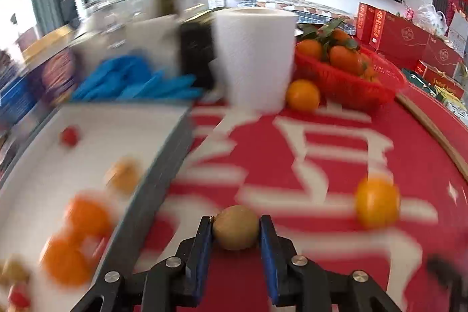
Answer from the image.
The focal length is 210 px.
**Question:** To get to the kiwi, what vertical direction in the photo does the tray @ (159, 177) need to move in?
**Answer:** down

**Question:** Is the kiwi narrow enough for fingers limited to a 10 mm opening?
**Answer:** no

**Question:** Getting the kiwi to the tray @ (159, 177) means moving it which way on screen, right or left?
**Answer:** left

